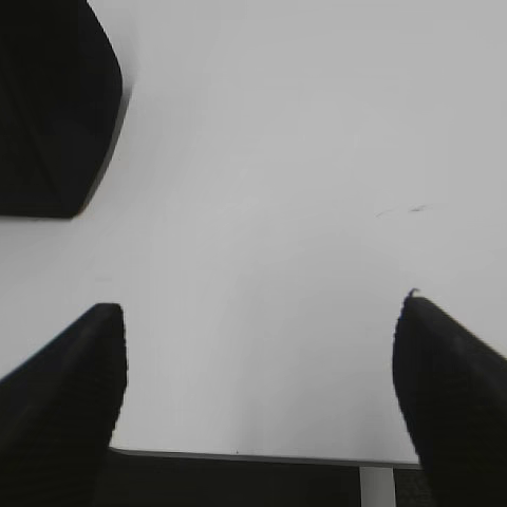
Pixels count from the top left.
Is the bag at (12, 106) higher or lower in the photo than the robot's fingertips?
Higher.
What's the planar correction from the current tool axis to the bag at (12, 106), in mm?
Left by 146 mm, up by 13 mm.
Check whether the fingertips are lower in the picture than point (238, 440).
No.
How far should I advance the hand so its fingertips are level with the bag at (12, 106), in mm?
Around 222 mm.
